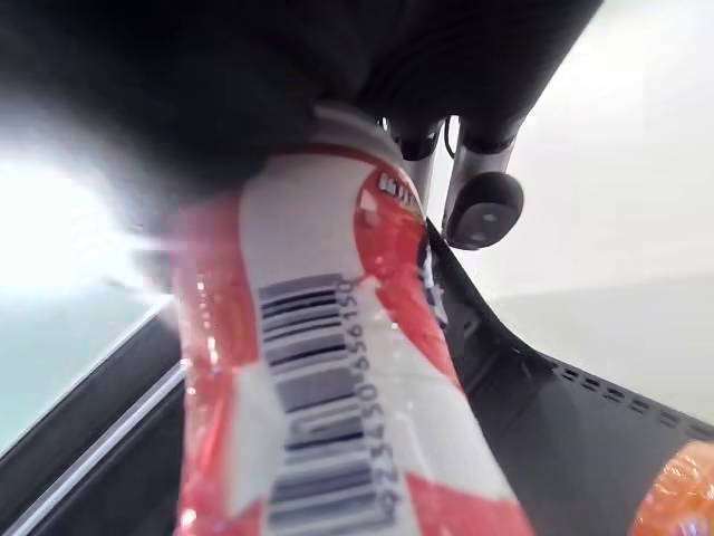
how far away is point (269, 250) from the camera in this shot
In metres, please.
0.06 m
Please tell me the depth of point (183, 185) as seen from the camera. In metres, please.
0.07 m
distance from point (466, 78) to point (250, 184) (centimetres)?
5 cm
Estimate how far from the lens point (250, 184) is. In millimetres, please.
67 mm
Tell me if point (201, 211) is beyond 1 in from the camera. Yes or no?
yes
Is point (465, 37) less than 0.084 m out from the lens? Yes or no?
yes
